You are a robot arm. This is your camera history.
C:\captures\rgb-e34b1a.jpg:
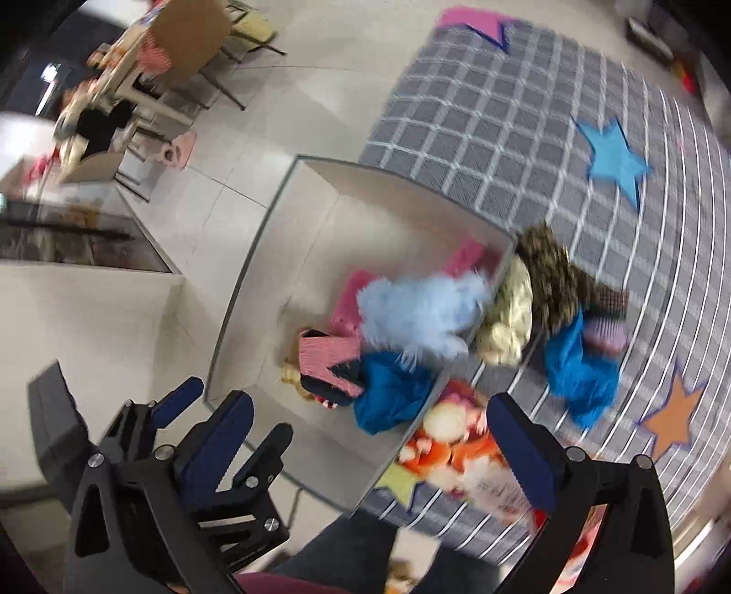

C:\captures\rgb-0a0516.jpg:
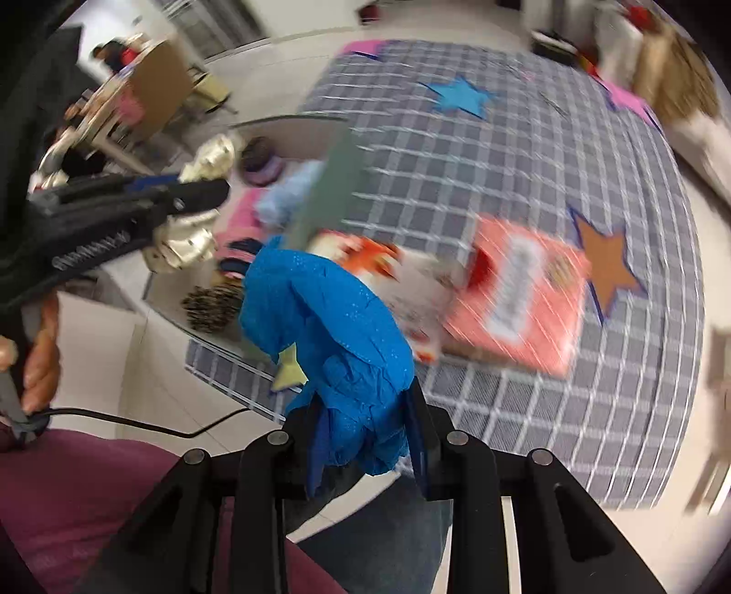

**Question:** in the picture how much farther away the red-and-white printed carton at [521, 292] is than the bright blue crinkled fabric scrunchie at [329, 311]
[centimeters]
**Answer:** 4.5

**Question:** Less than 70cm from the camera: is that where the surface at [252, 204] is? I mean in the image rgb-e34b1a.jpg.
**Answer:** no

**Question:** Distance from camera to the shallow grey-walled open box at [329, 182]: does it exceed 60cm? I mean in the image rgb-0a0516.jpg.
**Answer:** no

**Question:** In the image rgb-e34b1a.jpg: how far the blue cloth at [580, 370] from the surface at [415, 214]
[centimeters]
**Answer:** 21.6

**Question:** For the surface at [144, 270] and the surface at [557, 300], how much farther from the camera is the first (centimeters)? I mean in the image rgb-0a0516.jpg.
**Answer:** 111.3

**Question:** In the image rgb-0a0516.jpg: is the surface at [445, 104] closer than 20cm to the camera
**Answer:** no

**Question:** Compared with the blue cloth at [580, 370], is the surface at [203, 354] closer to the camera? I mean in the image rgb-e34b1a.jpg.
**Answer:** no

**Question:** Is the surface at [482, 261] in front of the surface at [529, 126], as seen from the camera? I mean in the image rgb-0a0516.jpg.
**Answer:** yes

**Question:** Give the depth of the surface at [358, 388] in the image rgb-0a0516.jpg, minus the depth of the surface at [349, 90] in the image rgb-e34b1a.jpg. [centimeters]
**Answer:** -80.5

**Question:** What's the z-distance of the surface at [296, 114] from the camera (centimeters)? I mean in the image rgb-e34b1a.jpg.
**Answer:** 98.3

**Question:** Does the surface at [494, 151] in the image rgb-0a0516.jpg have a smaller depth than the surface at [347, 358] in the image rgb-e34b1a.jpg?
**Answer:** no

